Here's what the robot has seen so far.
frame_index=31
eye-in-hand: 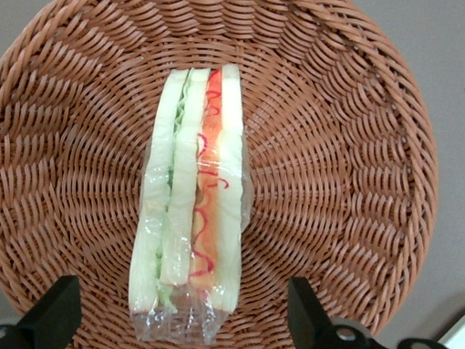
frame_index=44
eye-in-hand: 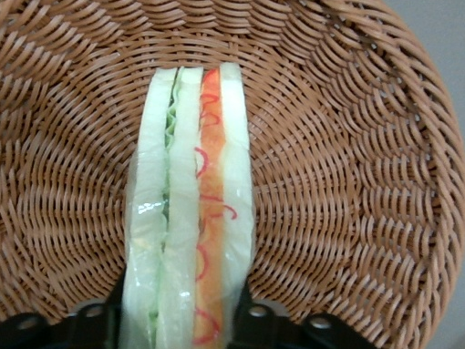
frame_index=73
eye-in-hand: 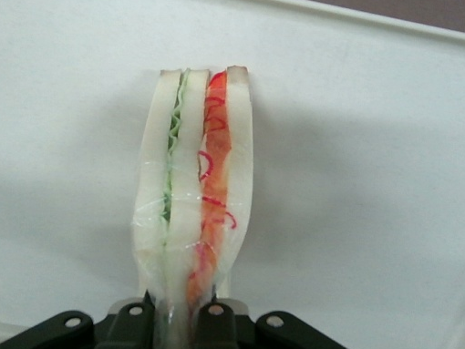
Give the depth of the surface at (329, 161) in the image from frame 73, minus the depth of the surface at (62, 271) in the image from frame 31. -1.5 inches
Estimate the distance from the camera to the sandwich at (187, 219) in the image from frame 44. roughly 5.3 inches
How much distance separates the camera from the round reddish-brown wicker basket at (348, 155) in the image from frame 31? roughly 10.2 inches
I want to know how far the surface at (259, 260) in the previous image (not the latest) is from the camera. roughly 9.1 inches
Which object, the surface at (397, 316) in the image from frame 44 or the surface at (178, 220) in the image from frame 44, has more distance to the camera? the surface at (397, 316) in the image from frame 44
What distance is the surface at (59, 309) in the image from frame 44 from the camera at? roughly 9.1 inches
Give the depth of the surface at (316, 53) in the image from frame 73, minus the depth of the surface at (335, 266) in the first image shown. -2.7 inches
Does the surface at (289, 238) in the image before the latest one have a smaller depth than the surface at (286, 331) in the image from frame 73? no
